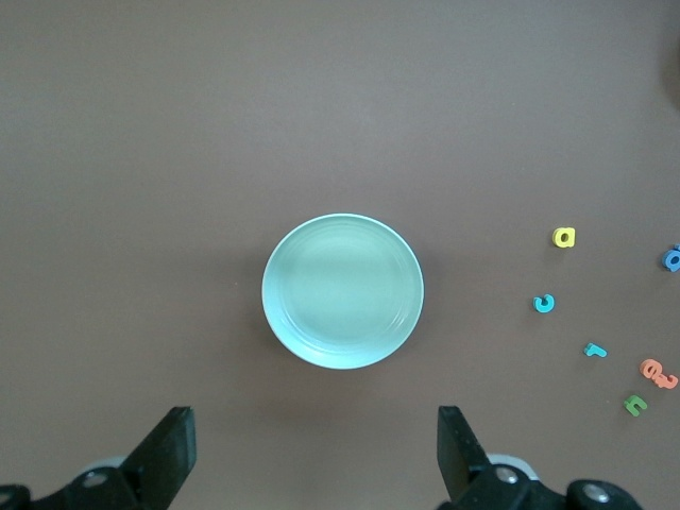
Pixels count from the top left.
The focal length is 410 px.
[INFO] the green plate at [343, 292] lateral side vs the fingertips: Right
[INFO] remaining stroke from the jaw tips to the green plate: 36.2 centimeters
